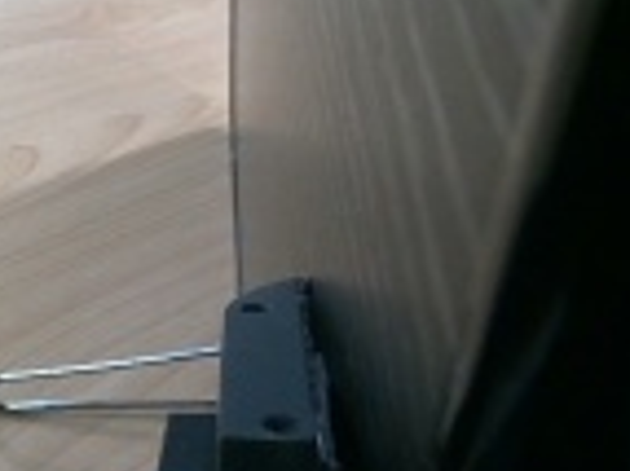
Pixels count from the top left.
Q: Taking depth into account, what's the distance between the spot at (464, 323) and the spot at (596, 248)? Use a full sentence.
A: A string stretched from the spot at (464, 323) to the spot at (596, 248) would measure 1.0cm.
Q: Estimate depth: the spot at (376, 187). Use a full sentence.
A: Looking through the camera, the spot at (376, 187) is about 8.3cm away.
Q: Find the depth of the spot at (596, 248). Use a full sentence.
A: The spot at (596, 248) is at a depth of 4.8cm.
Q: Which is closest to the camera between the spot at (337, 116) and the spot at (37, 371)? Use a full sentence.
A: Between the spot at (337, 116) and the spot at (37, 371), the lens is nearest to the spot at (337, 116).
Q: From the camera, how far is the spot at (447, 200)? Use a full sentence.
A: By my estimate, the spot at (447, 200) is 6.1cm from the camera.
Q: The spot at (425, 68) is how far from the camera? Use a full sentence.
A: The range from the camera to the spot at (425, 68) is 6.8cm.
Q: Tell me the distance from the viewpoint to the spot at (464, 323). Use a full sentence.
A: The spot at (464, 323) is at a depth of 5.6cm.
